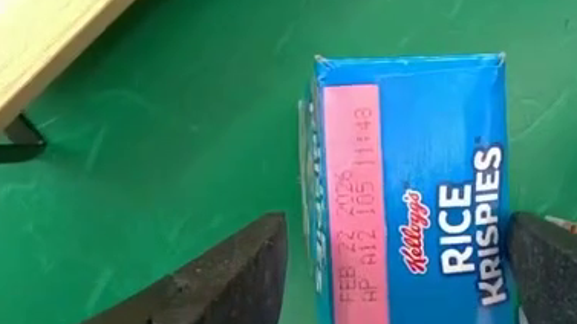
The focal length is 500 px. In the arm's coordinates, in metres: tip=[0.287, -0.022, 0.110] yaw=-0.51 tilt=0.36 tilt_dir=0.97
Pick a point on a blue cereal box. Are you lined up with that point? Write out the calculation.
Blue cereal box: at (412, 219)
Where the gripper would land: (400, 233)
Offset right in the picture ≈ 0.003 m
Offset up in the picture ≈ 0.004 m
Picture right, in the arm's axes = (cos(yaw), sin(yaw)) = (cos(-0.51), sin(-0.51)) = (0.873, -0.488)
Picture up, in the arm's axes = (-sin(yaw), cos(yaw)) = (0.488, 0.873)
Move = offset right * picture right + offset up * picture up = 0.003 * (0.873, -0.488) + 0.004 * (0.488, 0.873) = (0.005, 0.002) m
New position = tip + move = (0.287, -0.022) + (0.005, 0.002) = (0.292, -0.020) m
Length of the move = sqrt(0.005^2 + 0.002^2) = 0.005 m
Lined up (within 0.02 m)? 0.005 < 0.02, so yes
